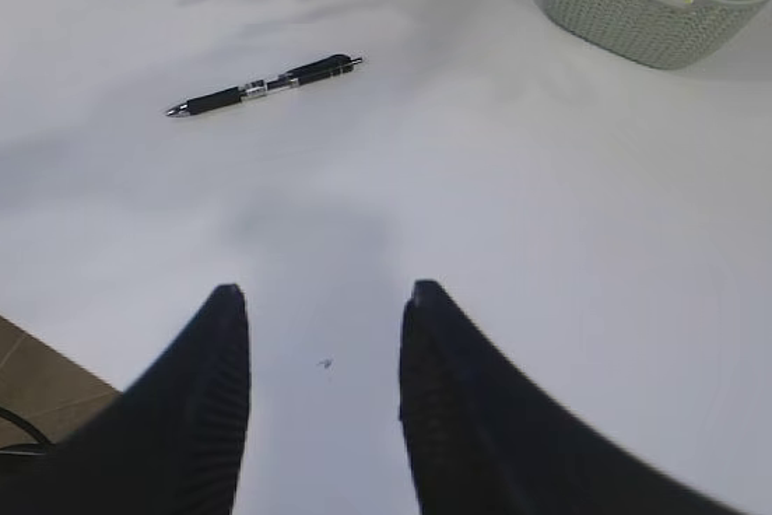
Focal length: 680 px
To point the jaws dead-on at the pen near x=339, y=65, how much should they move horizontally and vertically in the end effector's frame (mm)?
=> Right by 21 millimeters / down by 73 millimeters
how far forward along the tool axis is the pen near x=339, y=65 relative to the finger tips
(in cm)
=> 38.6 centimeters
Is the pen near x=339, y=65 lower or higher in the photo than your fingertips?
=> Higher
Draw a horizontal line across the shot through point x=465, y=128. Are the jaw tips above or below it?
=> Below
